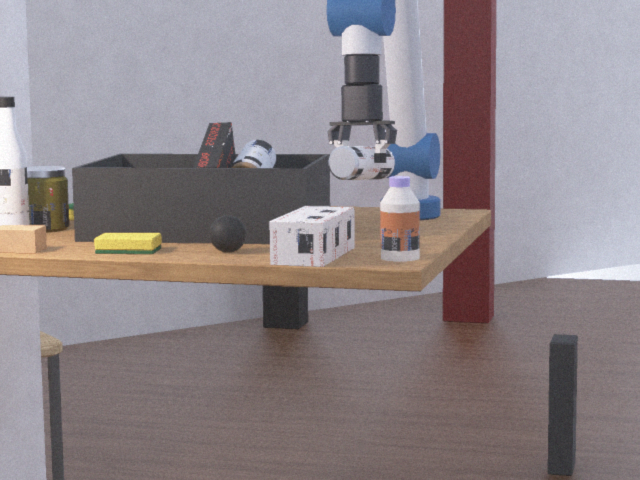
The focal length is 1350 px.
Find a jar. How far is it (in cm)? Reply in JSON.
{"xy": [48, 197], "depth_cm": 227.7}
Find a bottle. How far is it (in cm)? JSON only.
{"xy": [399, 222], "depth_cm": 195.2}
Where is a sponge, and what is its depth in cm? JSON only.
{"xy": [128, 243], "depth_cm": 205.0}
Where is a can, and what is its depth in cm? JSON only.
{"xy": [359, 163], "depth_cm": 208.5}
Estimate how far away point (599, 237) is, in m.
6.74
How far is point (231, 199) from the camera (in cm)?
213.3
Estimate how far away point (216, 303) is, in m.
5.58
